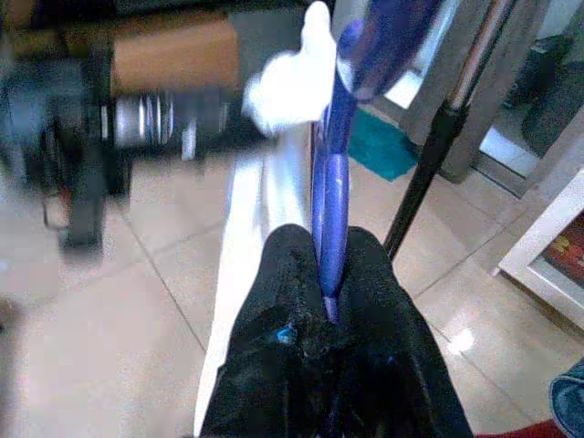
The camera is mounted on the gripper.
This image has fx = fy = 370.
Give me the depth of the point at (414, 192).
450 millimetres.
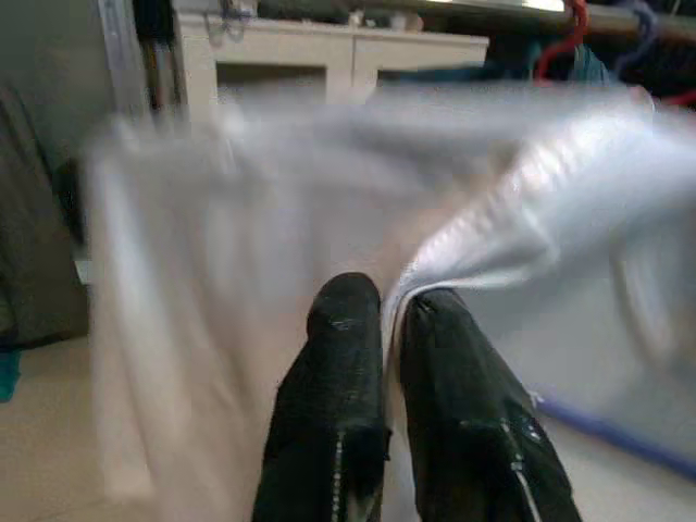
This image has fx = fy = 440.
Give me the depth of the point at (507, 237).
92 millimetres.
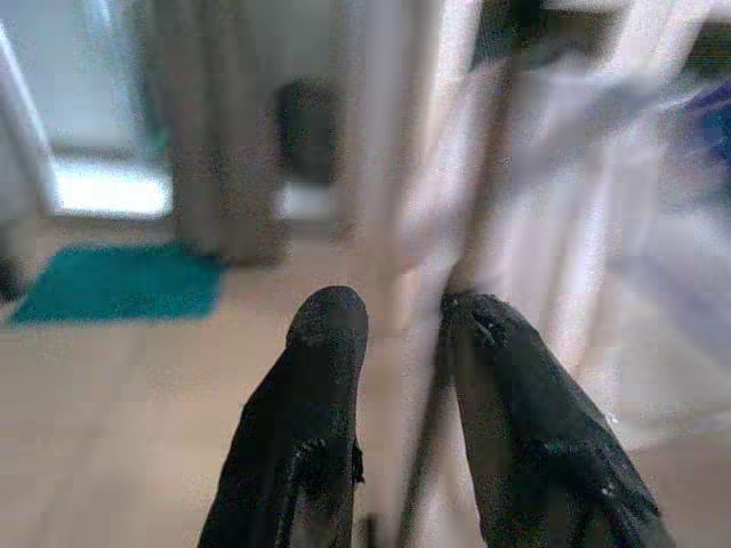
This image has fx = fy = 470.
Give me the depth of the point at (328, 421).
62 millimetres.
